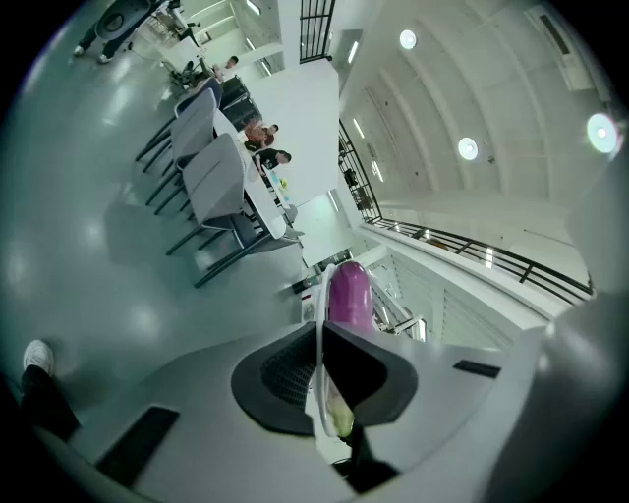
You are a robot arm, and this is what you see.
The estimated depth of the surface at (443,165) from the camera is 13 ft.
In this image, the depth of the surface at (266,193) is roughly 4 ft.
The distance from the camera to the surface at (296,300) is 11 ft.
